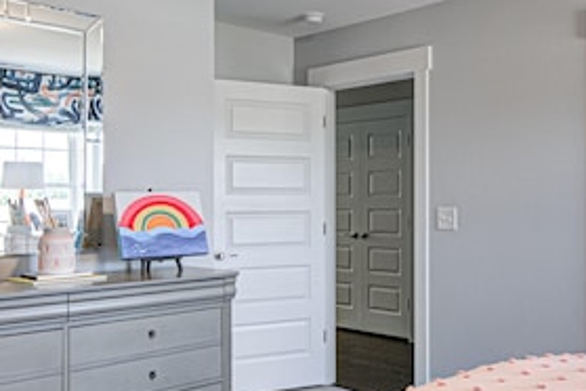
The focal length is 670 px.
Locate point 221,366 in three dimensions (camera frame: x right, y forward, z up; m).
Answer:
(-0.30, 2.94, -0.74)

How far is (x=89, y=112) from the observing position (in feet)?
10.0

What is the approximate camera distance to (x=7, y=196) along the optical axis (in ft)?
9.30

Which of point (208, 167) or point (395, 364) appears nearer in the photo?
point (208, 167)

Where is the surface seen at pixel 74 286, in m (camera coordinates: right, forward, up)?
(-0.80, 2.53, -0.34)

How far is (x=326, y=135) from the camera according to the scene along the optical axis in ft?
15.0

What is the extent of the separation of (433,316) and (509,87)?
1.38m

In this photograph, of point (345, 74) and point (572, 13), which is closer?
point (572, 13)

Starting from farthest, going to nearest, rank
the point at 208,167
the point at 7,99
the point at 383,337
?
the point at 383,337, the point at 208,167, the point at 7,99

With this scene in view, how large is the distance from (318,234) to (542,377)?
279 centimetres

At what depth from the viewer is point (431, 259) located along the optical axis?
3.93 m

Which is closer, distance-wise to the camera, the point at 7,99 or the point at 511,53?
the point at 7,99

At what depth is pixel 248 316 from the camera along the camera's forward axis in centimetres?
423

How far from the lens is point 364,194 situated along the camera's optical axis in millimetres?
6324

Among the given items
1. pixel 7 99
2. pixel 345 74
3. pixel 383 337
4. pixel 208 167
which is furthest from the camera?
pixel 383 337

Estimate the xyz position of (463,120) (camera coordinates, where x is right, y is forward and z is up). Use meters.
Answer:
(0.98, 3.77, 0.43)

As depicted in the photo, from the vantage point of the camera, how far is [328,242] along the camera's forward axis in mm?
4589

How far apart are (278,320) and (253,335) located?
0.20 metres

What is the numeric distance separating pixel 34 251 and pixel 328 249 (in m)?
2.16

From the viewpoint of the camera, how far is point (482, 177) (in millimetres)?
3678

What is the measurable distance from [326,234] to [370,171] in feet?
5.96

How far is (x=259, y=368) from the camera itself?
4264 millimetres

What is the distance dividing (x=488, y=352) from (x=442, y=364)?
33cm
